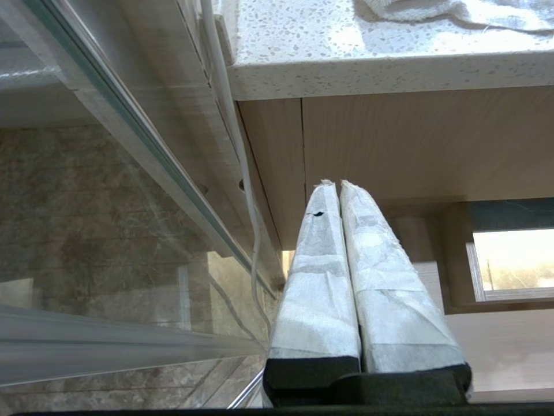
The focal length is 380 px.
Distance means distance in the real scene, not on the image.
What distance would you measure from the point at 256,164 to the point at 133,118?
21.7 cm

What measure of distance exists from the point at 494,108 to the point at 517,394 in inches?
24.35

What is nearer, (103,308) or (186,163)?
(186,163)

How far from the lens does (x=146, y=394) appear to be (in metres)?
0.91

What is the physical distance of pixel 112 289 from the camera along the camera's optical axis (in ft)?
3.32

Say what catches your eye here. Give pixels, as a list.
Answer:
- glass panel (79, 190)

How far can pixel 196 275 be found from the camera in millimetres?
1014

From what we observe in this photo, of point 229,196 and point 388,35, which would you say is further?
point 229,196

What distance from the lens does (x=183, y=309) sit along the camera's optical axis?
982 mm

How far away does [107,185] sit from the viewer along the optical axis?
111.8 cm

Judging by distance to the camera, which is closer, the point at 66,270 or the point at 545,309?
the point at 545,309

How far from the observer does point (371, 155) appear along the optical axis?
439 millimetres

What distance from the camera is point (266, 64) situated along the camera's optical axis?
268 millimetres

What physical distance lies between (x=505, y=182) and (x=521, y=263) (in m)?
0.38

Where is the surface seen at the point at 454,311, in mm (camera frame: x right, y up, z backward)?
(356, -209, -733)

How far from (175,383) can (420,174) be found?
77.0 centimetres

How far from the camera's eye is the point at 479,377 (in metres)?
0.70

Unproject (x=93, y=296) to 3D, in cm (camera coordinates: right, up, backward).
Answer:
(-48.0, -23.3, -100.6)
